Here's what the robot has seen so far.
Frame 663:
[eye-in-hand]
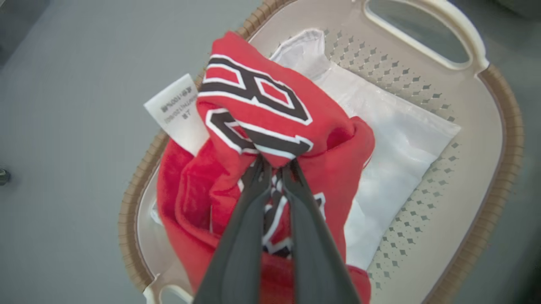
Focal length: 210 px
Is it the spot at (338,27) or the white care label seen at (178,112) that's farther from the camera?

the spot at (338,27)

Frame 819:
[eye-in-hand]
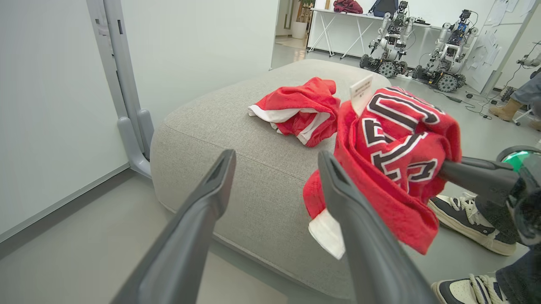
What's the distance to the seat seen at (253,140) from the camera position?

39.2 centimetres

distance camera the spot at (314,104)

32.1 centimetres

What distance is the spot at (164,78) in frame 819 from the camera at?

70.9 centimetres

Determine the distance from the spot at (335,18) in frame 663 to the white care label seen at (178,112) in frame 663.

17.3 centimetres

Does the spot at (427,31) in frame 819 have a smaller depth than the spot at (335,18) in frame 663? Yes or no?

no

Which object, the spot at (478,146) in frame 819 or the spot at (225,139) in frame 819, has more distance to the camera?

the spot at (478,146) in frame 819

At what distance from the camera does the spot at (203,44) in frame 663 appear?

32.8 centimetres

